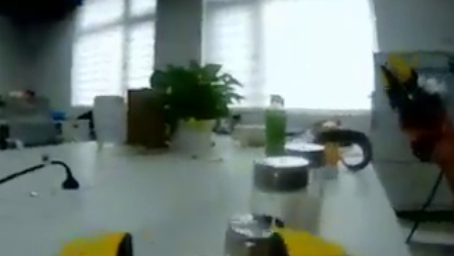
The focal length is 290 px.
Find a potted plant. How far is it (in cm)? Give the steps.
Location: (197, 95)
Edges: (165, 117), (237, 92)
Apparent size = √((237 − 165)² + (117 − 92)²) = 76 px
True size ≈ 30.7 cm
Distance = focal length × true size ÷ apparent size = 290 × 30.7 ÷ 76 = 117.1 cm
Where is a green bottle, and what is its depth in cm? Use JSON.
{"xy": [274, 117], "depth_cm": 81.2}
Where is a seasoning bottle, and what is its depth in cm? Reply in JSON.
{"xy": [281, 178], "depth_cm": 24.8}
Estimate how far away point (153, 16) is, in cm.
347.1
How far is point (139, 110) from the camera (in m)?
1.238
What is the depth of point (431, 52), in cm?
178.6
